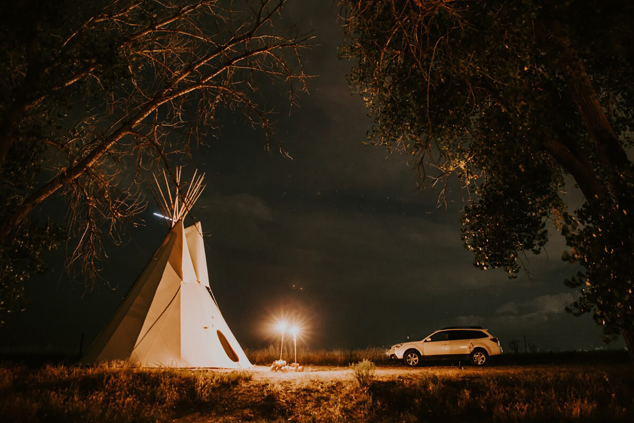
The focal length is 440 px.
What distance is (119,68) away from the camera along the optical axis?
8.34 m

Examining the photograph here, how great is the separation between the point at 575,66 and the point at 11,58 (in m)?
10.4

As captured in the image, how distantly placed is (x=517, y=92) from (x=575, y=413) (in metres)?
6.30

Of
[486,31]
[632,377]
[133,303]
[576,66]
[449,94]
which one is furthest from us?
[133,303]

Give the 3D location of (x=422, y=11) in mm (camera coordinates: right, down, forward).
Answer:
(1464, -2762, 6129)

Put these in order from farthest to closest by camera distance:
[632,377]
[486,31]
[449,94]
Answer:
1. [632,377]
2. [449,94]
3. [486,31]

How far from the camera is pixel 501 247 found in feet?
33.6

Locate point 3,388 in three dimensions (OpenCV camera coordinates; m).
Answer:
(-6.51, 3.68, 9.21)

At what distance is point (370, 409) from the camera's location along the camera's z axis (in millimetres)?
9656

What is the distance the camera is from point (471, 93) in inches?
351

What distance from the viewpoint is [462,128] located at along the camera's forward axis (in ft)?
32.4

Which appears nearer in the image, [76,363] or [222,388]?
[222,388]

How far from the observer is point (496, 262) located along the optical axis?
34.4ft

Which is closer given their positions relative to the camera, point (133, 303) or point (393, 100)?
point (393, 100)

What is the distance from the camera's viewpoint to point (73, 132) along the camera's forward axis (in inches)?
366

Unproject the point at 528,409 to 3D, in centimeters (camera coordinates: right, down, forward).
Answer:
(444, 416, 931)

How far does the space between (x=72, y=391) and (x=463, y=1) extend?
1073 centimetres

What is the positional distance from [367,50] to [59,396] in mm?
9593

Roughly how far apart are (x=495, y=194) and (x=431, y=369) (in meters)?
7.88

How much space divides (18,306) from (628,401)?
14704mm

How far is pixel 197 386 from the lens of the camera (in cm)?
1027

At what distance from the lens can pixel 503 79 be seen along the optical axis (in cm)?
798

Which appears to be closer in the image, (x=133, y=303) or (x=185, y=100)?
(x=185, y=100)
